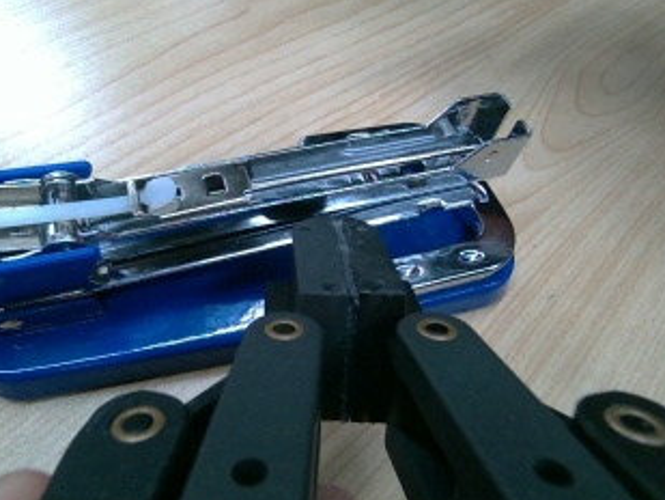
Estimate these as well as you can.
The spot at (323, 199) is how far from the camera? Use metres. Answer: 0.101m
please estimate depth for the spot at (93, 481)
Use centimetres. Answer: 4.6cm
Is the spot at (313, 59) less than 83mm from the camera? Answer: nope
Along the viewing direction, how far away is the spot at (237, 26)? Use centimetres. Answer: 18.7cm
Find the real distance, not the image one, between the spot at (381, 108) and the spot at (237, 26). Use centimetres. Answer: 7.1cm
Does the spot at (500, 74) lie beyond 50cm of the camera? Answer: nope
